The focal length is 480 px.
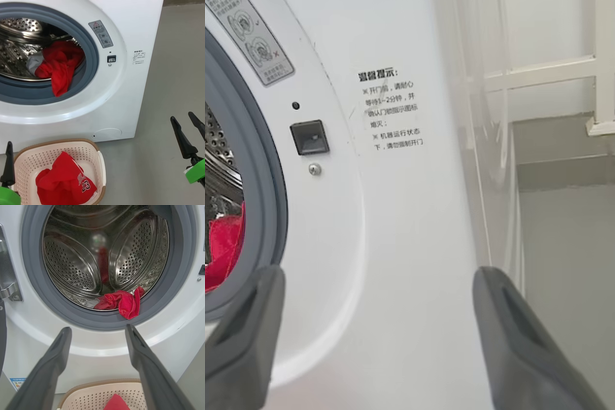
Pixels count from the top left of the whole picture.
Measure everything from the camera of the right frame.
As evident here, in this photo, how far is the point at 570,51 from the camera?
3.242ft

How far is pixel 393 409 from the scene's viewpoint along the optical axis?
1.300 ft

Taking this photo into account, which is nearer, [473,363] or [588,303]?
[473,363]

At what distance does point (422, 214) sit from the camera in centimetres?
29.1

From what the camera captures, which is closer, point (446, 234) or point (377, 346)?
point (446, 234)

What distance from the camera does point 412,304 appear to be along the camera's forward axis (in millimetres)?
330

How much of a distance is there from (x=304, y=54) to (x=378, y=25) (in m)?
0.055

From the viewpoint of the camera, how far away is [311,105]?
28.7 cm

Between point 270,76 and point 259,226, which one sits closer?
point 270,76

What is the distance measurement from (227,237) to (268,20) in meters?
0.233

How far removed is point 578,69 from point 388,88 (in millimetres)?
830

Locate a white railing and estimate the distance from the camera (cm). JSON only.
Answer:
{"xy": [603, 1], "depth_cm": 90.4}

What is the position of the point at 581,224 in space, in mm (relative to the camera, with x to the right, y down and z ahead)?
(318, 35, 924)

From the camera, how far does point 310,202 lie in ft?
1.071

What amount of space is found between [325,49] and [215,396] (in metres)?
0.214

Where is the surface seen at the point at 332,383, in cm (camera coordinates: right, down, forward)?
(-6.5, 14.9, 39.4)

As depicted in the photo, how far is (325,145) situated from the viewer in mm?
297

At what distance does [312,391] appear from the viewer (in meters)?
0.408
